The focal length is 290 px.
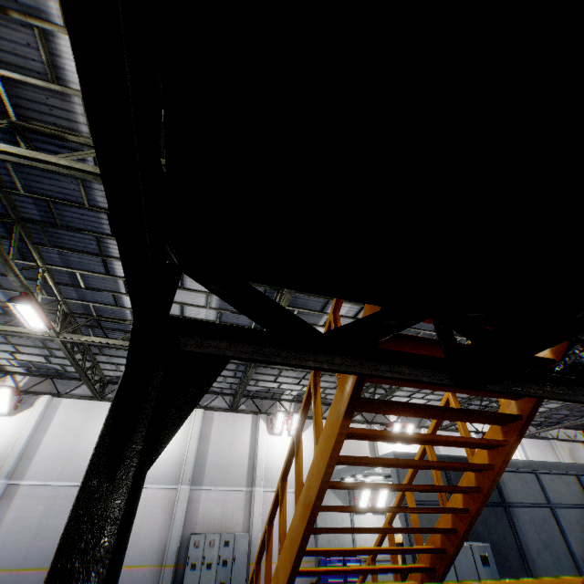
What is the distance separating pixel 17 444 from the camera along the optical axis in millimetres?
14297

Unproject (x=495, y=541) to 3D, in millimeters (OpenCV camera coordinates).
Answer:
(6357, 7779, 9102)

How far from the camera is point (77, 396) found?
16.4 metres

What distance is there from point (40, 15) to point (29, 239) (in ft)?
19.1

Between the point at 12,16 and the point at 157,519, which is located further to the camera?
the point at 157,519

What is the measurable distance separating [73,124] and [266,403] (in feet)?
56.6

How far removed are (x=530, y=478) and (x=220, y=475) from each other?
14.2 meters

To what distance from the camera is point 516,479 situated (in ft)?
34.6

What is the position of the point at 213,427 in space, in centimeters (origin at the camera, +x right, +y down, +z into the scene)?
(-466, 809, 1744)

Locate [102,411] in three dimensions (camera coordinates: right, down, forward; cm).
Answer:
(-1057, 670, 1630)

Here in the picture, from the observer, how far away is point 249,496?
627 inches

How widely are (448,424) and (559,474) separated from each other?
394 inches

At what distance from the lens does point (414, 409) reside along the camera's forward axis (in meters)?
2.93

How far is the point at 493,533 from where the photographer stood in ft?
30.2

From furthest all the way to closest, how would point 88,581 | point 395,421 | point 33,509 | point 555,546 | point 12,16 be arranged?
point 395,421 → point 33,509 → point 555,546 → point 12,16 → point 88,581

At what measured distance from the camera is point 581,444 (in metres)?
24.6

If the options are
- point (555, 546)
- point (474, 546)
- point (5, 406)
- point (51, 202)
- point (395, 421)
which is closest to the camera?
point (51, 202)

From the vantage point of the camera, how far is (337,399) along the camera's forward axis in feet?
9.70

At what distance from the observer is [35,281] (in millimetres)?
10133

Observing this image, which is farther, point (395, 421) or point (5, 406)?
point (395, 421)

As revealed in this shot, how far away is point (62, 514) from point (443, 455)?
55.3ft

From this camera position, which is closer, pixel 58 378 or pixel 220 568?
pixel 220 568

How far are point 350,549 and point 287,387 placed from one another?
581 inches
